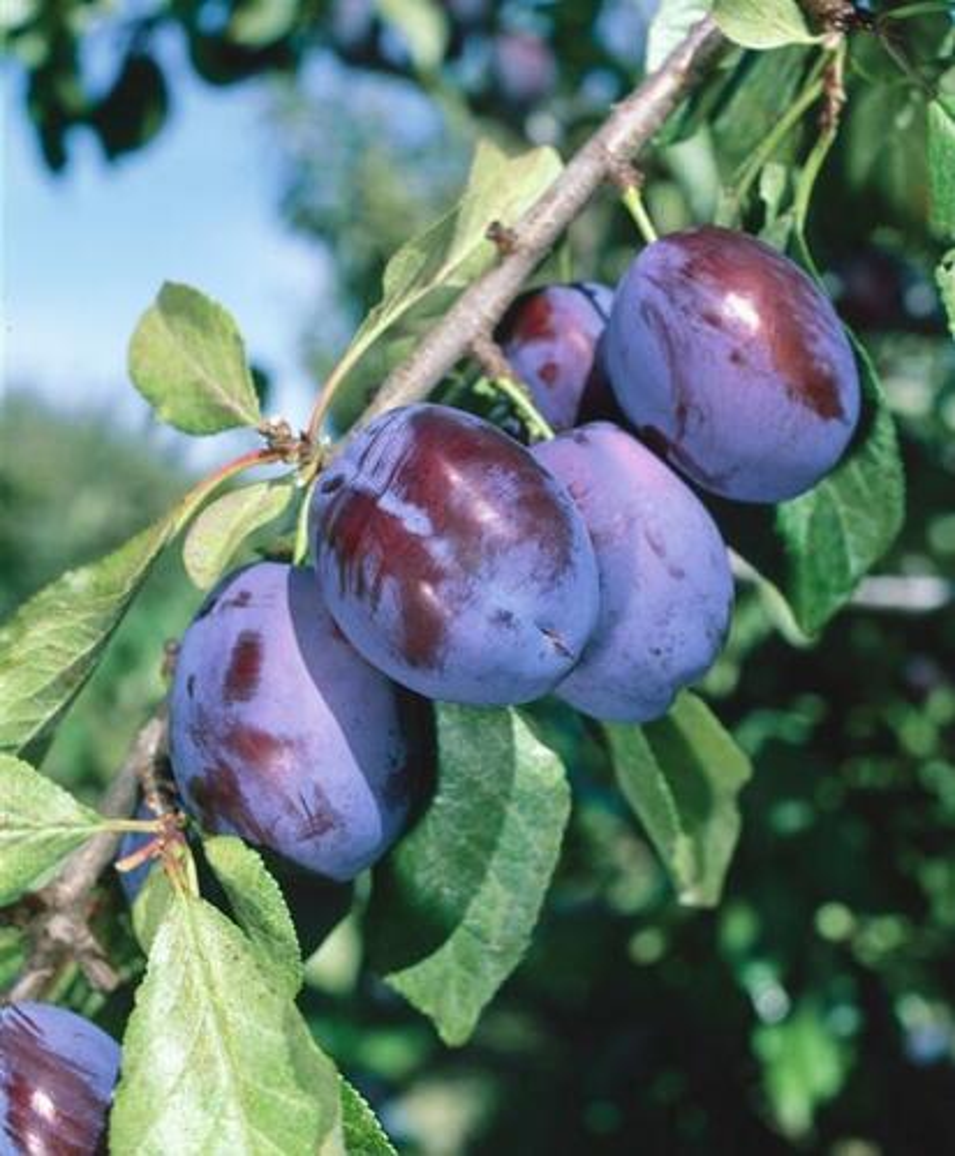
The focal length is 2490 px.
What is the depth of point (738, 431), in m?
0.41
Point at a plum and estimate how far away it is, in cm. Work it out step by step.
Location: (290, 727)
Endpoints: (220, 583), (361, 868)
Size in the image = √((361 − 220)² + (868 − 583)²) = 318 px
True size ≈ 5.0 cm
Distance = focal length × true size / size in the image = 2490 × 5.0 / 318 = 39.2 cm
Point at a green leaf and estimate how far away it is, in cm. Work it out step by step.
Location: (470, 868)
Endpoints: (431, 1018), (514, 713)
Size in the image = √((514 − 431)² + (1018 − 713)²) = 316 px
True size ≈ 5.5 cm
Distance = focal length × true size / size in the image = 2490 × 5.5 / 316 = 43.3 cm
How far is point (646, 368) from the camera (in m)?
0.42
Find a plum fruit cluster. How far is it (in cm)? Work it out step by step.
Location: (514, 546)
Endpoints: (190, 810), (819, 297)
Size in the image = √((819 − 190)² + (810 − 297)²) = 812 px
True size ≈ 13.0 cm
Distance = focal length × true size / size in the image = 2490 × 13.0 / 812 = 39.9 cm
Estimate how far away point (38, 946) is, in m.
0.42
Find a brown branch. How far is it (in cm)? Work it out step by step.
Location: (403, 387)
Endpoints: (8, 997), (708, 19)
Size in the image = √((708 − 8)² + (997 − 19)²) = 1203 px
True size ≈ 20.8 cm
Distance = focal length × true size / size in the image = 2490 × 20.8 / 1203 = 43.1 cm
